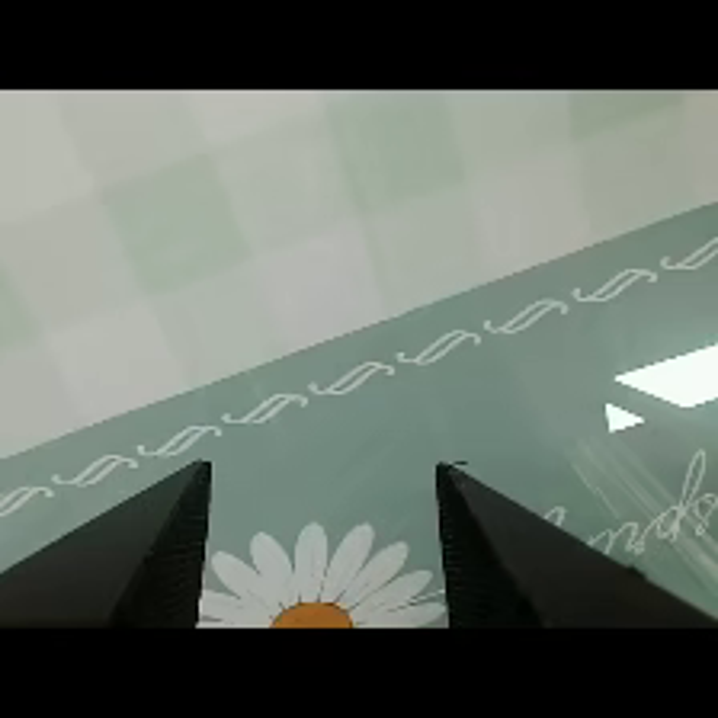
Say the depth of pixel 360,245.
About 26.7 centimeters
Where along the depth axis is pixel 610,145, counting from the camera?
About 26.4 centimeters
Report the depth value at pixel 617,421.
About 31.2 centimeters
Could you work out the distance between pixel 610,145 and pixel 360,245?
About 9.2 centimeters
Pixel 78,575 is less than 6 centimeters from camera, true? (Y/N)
N
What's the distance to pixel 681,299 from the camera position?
About 29.3 centimeters
